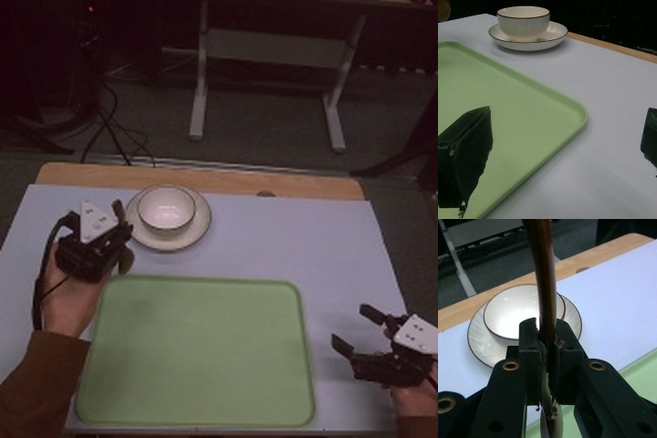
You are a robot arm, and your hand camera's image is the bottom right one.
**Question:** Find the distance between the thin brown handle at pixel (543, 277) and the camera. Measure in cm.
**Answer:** Roughly 7.1 cm from the viewpoint.

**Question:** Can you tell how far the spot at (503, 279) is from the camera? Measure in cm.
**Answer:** Maybe 159.4 cm.

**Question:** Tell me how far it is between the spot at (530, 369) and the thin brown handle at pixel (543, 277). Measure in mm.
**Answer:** Around 36 mm.

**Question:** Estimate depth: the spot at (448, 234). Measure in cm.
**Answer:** Maybe 137.0 cm.

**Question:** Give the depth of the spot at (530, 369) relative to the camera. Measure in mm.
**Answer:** Approximately 80 mm.

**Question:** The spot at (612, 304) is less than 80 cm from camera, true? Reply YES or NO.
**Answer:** YES

